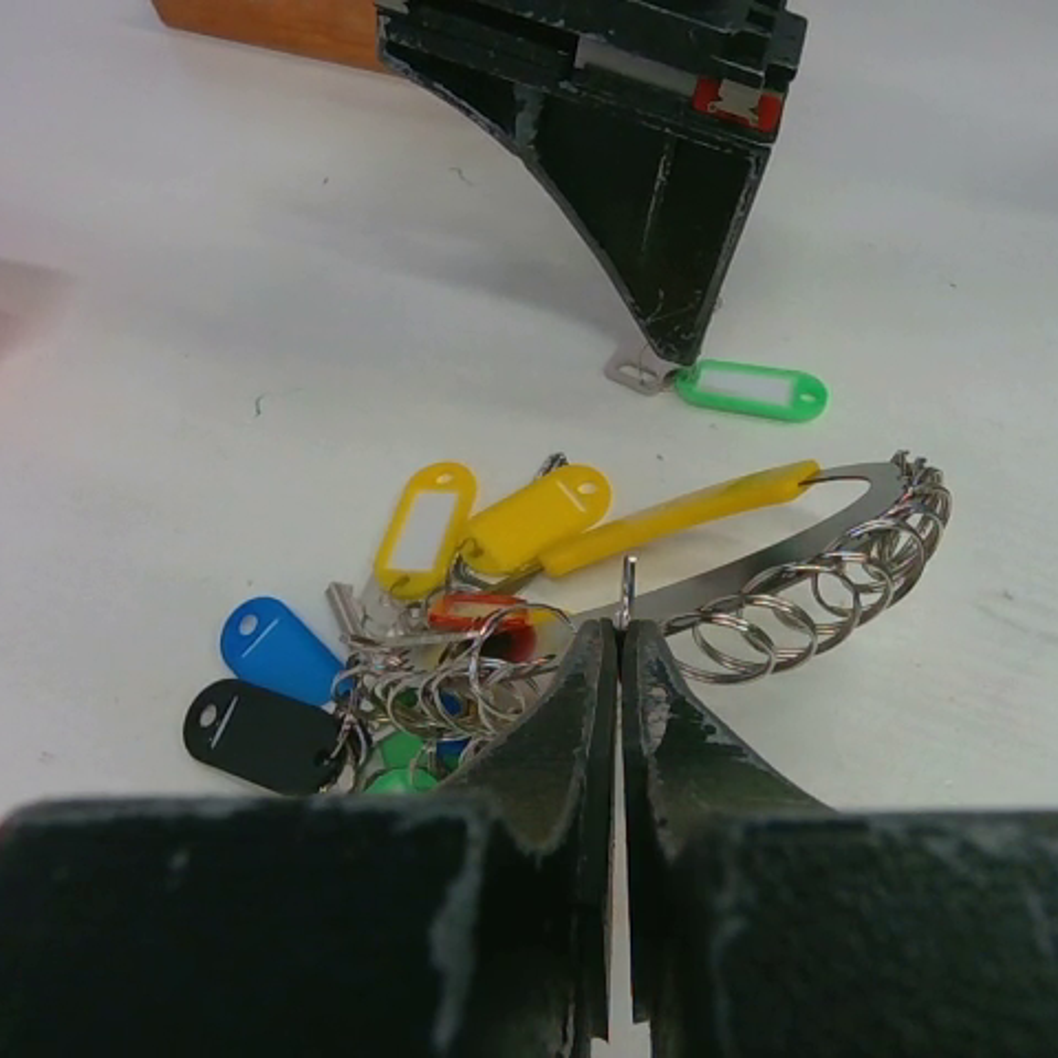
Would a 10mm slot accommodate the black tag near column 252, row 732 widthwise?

nope

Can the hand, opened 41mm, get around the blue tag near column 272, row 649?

yep

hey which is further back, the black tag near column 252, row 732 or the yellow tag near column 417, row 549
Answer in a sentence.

I think the yellow tag.

